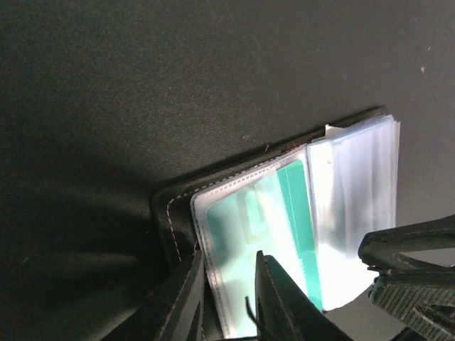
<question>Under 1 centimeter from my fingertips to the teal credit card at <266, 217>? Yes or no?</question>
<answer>no</answer>
